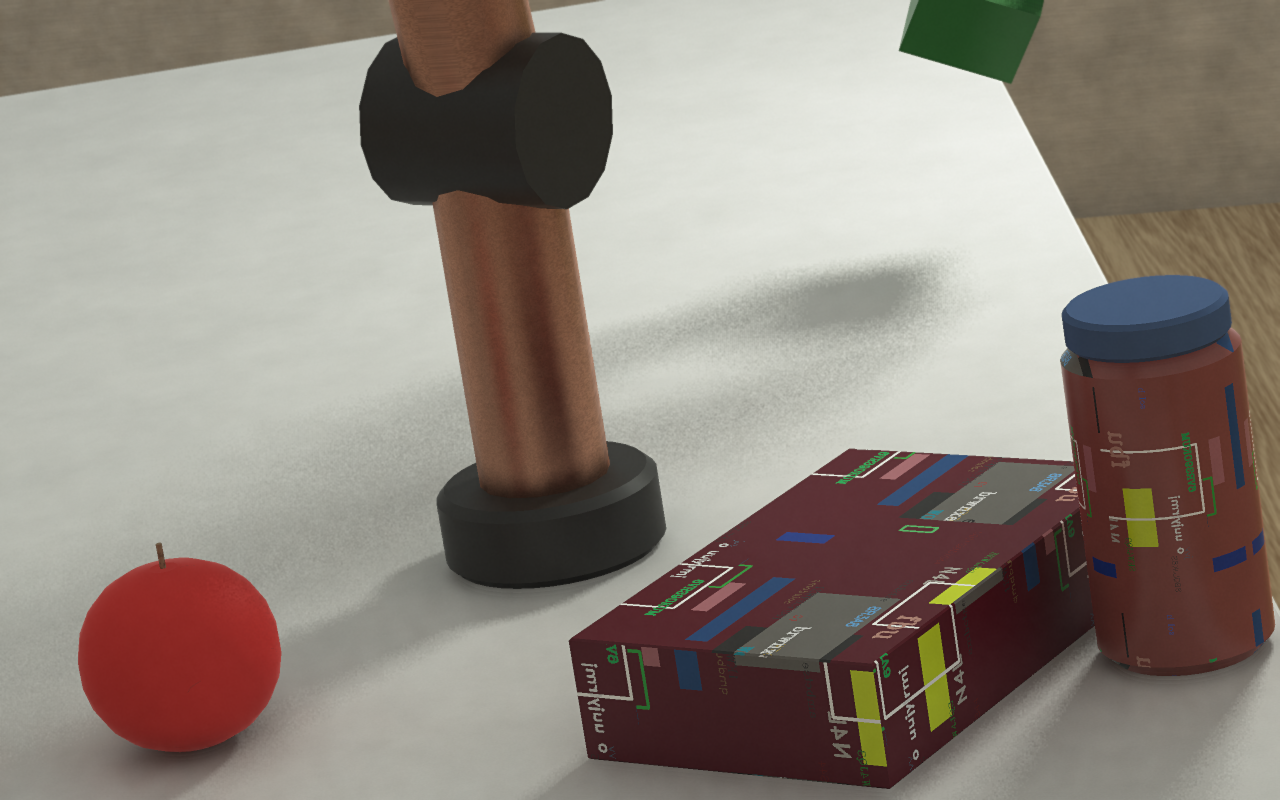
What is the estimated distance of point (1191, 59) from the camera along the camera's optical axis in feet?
15.596

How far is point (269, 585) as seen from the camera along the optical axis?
2190mm

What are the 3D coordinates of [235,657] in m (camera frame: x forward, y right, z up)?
(1.980, -0.159, -0.101)

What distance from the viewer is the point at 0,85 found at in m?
5.045

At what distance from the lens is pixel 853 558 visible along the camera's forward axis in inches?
77.25

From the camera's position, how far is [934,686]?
6.198 ft

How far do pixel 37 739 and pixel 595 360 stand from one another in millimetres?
469

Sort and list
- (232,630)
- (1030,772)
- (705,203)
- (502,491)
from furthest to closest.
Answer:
(705,203)
(502,491)
(232,630)
(1030,772)

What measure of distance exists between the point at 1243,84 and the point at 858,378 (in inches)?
97.16

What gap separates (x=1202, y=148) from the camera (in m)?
4.780

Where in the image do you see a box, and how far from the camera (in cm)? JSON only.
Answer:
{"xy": [844, 622], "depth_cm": 189.6}

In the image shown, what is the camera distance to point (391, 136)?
210.1 centimetres

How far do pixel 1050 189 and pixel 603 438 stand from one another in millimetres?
511

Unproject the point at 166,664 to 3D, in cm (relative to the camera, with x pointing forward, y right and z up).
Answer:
(197.1, -18.5, -10.3)

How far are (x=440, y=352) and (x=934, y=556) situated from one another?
581mm

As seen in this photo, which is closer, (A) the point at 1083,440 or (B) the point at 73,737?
(A) the point at 1083,440

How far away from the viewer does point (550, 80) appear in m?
2.086
